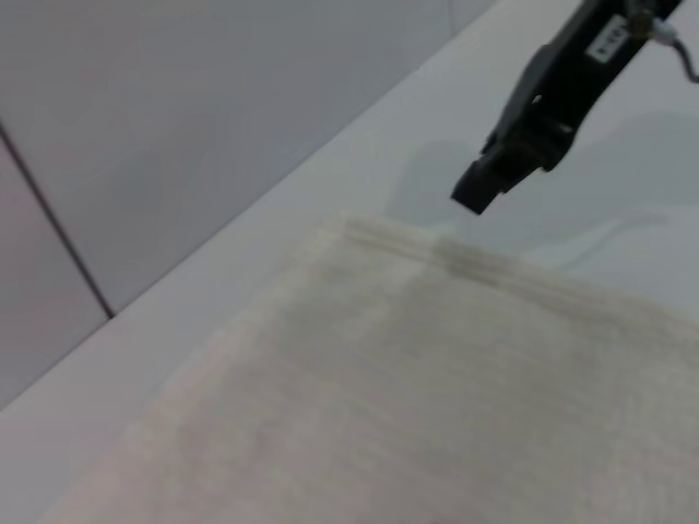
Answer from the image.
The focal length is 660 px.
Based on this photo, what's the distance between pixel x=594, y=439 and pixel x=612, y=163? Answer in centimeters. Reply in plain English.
Straight line: 20.9 cm.
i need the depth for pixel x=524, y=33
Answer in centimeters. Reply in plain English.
The camera is 58.8 cm from pixel x=524, y=33.
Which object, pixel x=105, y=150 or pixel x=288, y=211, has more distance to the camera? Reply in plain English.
pixel x=288, y=211
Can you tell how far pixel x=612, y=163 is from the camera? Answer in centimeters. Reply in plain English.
Depth: 43.2 cm.
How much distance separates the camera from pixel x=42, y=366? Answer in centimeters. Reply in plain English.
I'd say 38.8 cm.
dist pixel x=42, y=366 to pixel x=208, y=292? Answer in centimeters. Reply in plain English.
Straight line: 10.3 cm.
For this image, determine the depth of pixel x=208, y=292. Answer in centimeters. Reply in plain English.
The depth is 41.9 cm.
